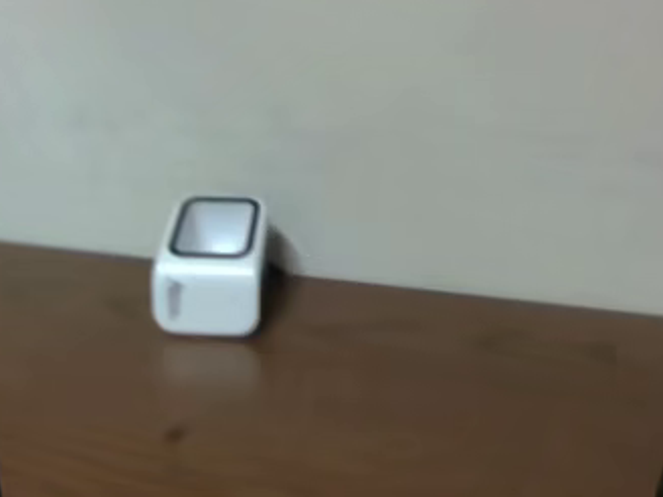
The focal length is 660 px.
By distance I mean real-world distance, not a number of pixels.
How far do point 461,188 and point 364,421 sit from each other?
0.795 ft

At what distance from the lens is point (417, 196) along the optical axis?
0.606 metres

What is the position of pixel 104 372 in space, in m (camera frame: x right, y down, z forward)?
(-0.174, 0.095, 0.496)

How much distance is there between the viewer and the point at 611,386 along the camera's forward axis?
492 mm

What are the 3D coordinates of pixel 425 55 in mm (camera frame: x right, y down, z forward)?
(79, -162, 556)

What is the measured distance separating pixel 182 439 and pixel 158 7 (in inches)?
15.37

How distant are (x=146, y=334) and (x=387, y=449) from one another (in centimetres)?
24.0

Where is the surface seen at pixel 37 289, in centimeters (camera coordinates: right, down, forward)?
(-28.5, 4.0, 62.8)

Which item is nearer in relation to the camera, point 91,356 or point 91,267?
point 91,356

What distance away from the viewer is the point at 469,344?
1.789 ft

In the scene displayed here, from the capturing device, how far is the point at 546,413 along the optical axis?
46.2 centimetres

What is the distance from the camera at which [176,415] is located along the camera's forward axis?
1.476ft

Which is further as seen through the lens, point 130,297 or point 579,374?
point 130,297

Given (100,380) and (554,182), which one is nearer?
(100,380)

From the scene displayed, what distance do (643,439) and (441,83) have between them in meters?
0.316

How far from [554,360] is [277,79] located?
339mm

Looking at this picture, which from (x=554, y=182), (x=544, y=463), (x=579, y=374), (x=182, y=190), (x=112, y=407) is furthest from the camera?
(x=182, y=190)

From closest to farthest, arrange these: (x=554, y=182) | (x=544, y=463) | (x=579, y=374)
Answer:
1. (x=544, y=463)
2. (x=579, y=374)
3. (x=554, y=182)

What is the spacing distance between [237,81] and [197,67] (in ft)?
0.135

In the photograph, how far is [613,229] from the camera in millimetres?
573

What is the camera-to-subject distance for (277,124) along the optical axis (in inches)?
24.10

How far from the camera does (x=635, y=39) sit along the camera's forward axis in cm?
51.4

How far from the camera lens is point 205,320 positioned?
0.538 meters
